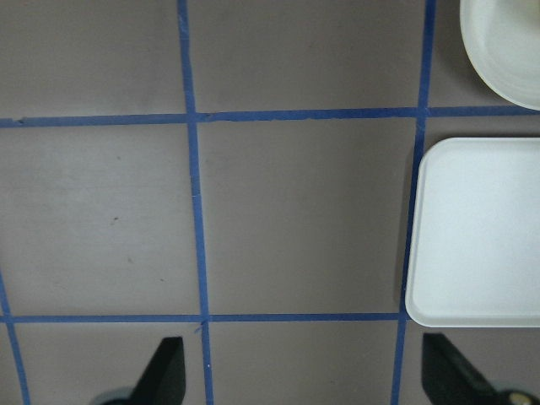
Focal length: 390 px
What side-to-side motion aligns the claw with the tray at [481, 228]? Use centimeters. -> Right: 22.1 cm.
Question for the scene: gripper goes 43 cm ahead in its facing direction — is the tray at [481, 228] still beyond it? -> No.
